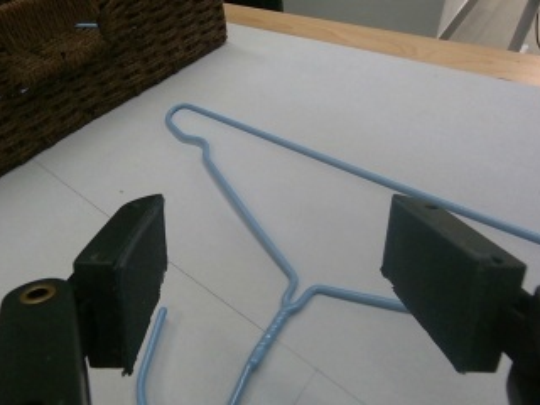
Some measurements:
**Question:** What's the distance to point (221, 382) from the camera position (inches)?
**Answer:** Maybe 6.8 in.

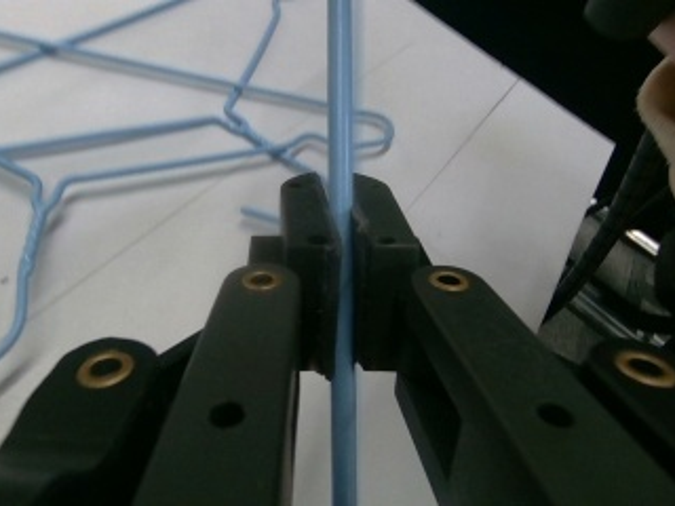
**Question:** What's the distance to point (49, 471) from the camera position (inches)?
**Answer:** Maybe 1.7 in.

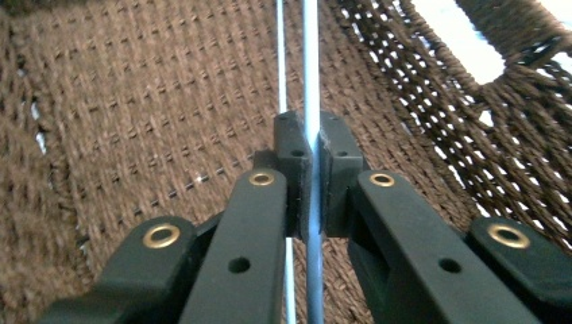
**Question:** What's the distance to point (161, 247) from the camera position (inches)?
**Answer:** Maybe 2.3 in.

